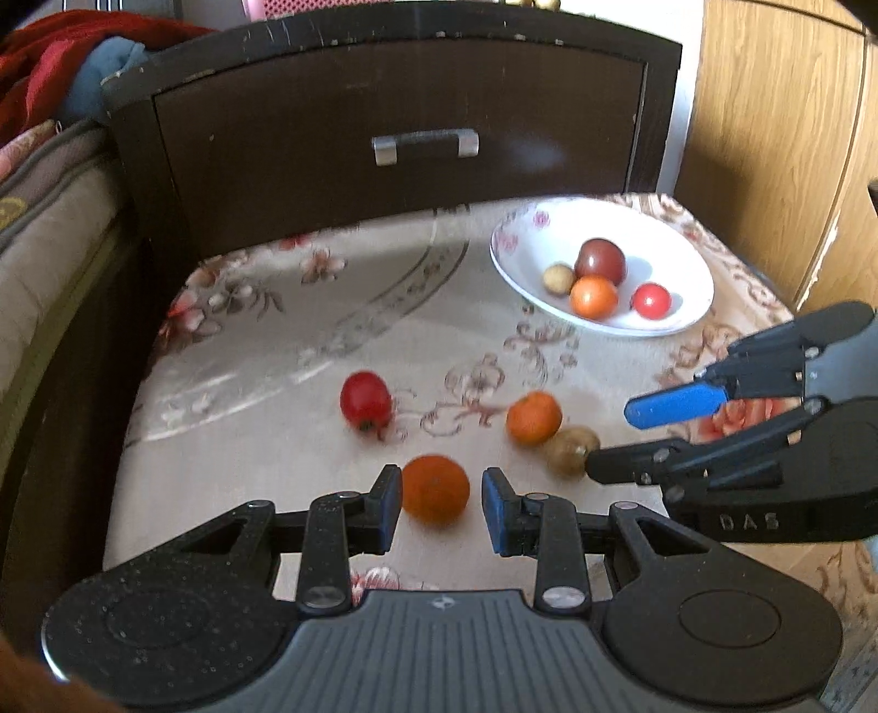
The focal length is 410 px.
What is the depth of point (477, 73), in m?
0.278
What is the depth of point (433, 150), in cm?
31.1
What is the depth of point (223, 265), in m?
0.335
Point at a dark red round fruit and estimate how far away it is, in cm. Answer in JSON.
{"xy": [367, 405], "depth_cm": 22.2}
